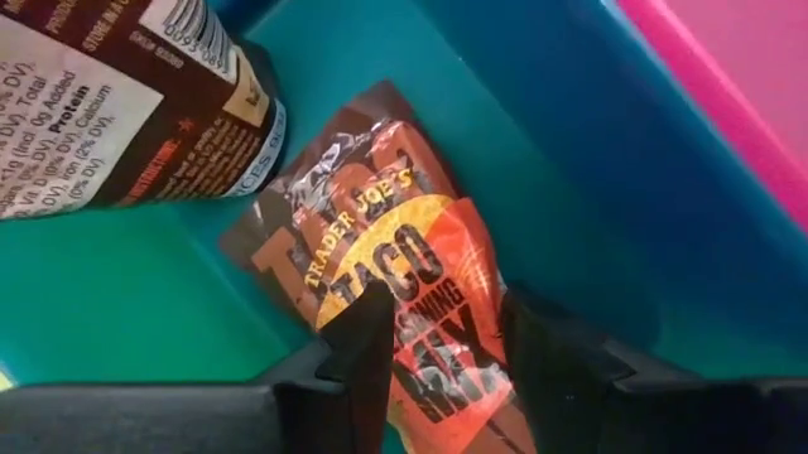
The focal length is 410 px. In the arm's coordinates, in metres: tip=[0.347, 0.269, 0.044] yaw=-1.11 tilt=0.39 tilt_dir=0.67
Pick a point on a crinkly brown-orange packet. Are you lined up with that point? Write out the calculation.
Crinkly brown-orange packet: at (380, 270)
Going straight down, the gripper lands at: (445, 302)
Error right in the picture ≈ -0.018 m
Error up in the picture ≈ 0.008 m
Picture right, in the arm's axes = (cos(yaw), sin(yaw)) = (cos(-1.11), sin(-1.11)) = (0.445, -0.896)
Picture up, in the arm's axes = (-sin(yaw), cos(yaw)) = (0.896, 0.445)
Move = error right × picture right + error up × picture up = -0.018 × (0.445, -0.896) + 0.008 × (0.896, 0.445) = (-0.001, 0.020) m
Target = tip + move = (0.347, 0.269) + (-0.001, 0.020) = (0.346, 0.289) m
Length of the move = √((-0.001)² + 0.020²) = 0.02002 m
Lined up (within 0.02 m)? 0.02002 ≥ 0.02, so no
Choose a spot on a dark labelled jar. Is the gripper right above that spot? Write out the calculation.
Dark labelled jar: at (120, 101)
Going straight down, the gripper lands at: (445, 302)
Error right in the picture ≈ -0.062 m
Error up in the picture ≈ 0.042 m
Picture right, in the arm's axes = (cos(yaw), sin(yaw)) = (cos(-1.11), sin(-1.11)) = (0.445, -0.896)
Picture up, in the arm's axes = (-sin(yaw), cos(yaw)) = (0.896, 0.445)
Move = error right × picture right + error up × picture up = -0.062 × (0.445, -0.896) + 0.042 × (0.896, 0.445) = (0.010, 0.074) m
Target = tip + move = (0.347, 0.269) + (0.010, 0.074) = (0.357, 0.343) m
Length of the move = √(0.010² + 0.074²) = 0.075 m
Lined up (within 0.02 m)? 0.075 ≥ 0.02, so no
